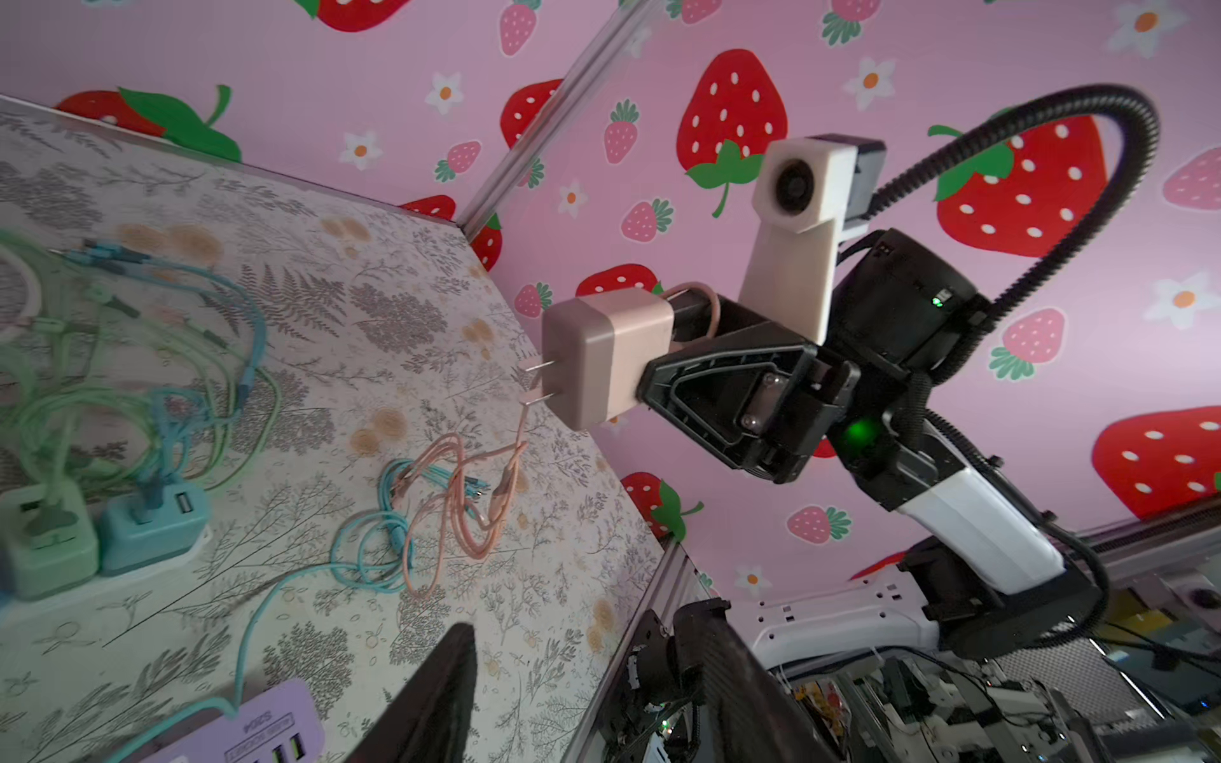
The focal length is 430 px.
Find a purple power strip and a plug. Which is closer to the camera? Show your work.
Purple power strip: pixel (273, 732), depth ≈ 25.4 cm
Plug: pixel (608, 332), depth ≈ 15.2 cm
Depths: 15.2 < 25.4
Answer: plug
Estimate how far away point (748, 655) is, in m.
0.076
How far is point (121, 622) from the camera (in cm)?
25.2
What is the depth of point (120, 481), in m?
0.282
